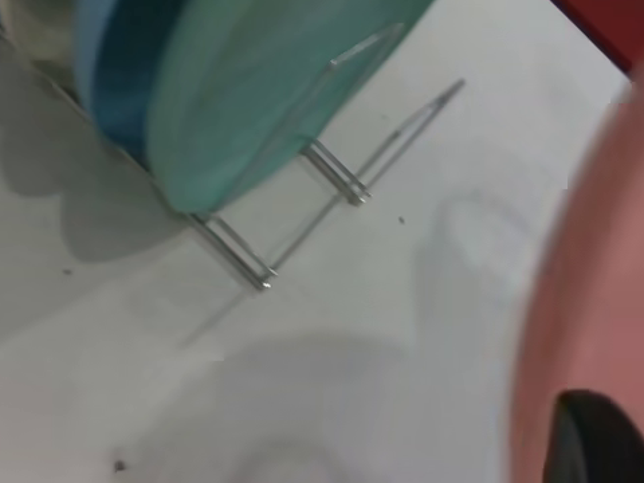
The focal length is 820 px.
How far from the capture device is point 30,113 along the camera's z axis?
13.74 inches

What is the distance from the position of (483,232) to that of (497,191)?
38 millimetres

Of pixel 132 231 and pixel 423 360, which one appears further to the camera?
pixel 423 360

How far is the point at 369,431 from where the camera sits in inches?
13.98

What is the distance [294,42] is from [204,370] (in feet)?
0.443

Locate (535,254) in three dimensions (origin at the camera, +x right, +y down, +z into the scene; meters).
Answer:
(0.124, 0.007, 0.479)

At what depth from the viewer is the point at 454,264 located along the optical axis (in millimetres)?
437

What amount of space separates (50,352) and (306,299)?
0.119 metres

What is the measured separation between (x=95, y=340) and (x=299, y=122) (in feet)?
0.399

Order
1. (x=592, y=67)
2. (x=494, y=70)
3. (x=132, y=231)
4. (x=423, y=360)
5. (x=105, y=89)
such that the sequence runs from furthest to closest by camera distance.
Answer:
(x=592, y=67)
(x=494, y=70)
(x=423, y=360)
(x=132, y=231)
(x=105, y=89)

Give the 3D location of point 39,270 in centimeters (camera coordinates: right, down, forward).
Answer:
(-10.8, 1.1, 31.5)

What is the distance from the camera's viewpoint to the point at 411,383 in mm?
381

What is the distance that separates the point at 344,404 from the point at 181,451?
79 mm

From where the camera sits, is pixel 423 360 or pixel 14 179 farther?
pixel 423 360

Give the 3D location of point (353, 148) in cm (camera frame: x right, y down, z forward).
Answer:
(1.7, -5.0, 44.3)

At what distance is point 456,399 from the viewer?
39.0cm

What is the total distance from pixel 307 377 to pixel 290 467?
41 mm

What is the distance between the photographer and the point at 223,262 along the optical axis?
0.360 m

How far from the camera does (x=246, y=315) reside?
13.86 inches

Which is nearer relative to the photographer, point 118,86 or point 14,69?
point 118,86

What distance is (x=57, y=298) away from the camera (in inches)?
12.30

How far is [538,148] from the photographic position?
1.759 ft

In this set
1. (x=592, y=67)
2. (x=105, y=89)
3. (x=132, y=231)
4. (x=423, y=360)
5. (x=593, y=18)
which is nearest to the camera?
(x=105, y=89)
